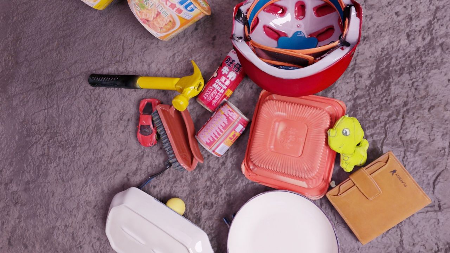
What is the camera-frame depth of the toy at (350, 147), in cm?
54.2
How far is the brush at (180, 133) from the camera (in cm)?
65.2
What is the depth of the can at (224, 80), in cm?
64.1
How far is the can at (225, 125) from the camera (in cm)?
62.3
